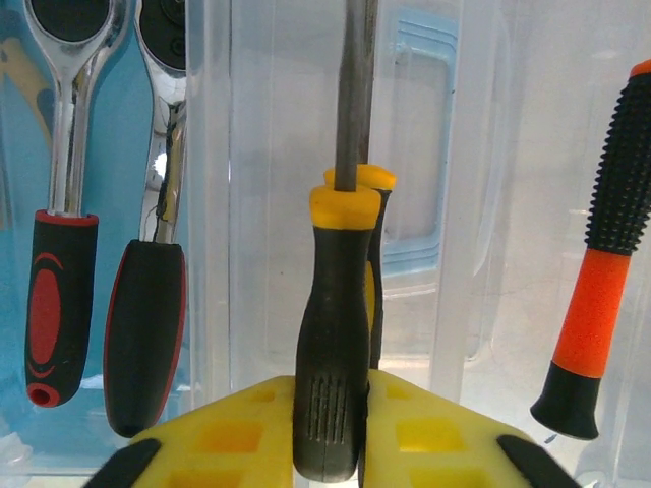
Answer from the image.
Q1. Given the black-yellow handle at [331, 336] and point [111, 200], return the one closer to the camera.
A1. the black-yellow handle at [331, 336]

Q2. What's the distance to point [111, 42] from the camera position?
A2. approximately 4.6in

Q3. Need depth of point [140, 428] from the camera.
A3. approximately 5.2in

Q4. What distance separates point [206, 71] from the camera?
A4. approximately 7.8in

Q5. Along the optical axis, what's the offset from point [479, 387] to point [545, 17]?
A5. approximately -1.3in

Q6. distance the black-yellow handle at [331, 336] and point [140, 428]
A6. approximately 3.8in

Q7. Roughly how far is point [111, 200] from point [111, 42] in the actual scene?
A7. approximately 4.2in

